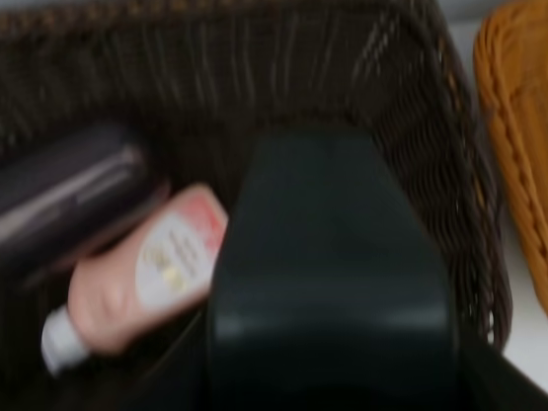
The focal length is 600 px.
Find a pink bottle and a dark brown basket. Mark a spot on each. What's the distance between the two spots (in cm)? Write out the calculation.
Pink bottle: at (140, 278), depth ≈ 31.5 cm
Dark brown basket: at (426, 133), depth ≈ 31.8 cm
Difference across the image ≈ 16.8 cm
Depth difference = 31.8 − 31.5 = 0.3 cm
Straight-line distance = √(difference across the image² + depth difference²) = √(16.8² + 0.3²) = 16.8 cm
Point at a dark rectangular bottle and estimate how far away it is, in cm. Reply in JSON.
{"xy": [60, 199], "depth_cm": 29.9}
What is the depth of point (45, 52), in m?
0.299
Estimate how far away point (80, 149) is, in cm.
30.4
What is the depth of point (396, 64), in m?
0.332
